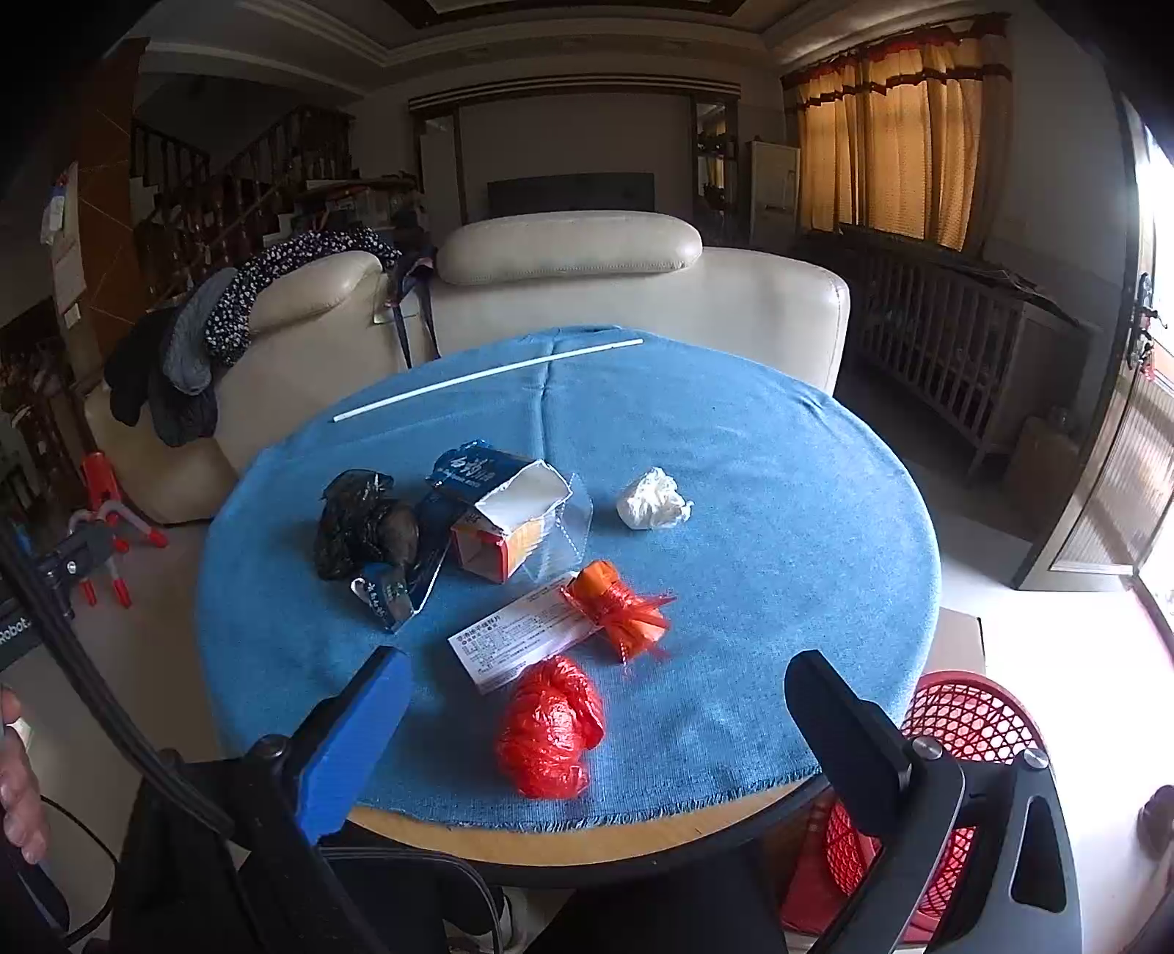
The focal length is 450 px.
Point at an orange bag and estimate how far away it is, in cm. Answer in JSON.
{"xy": [616, 605], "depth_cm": 28.5}
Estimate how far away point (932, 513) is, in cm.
133.2
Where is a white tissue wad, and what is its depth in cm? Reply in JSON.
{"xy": [652, 501], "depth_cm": 38.0}
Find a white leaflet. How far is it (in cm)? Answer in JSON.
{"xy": [517, 638], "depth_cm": 28.9}
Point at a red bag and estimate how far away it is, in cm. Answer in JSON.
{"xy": [551, 722], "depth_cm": 21.6}
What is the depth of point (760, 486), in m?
0.44
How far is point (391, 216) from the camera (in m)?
2.85
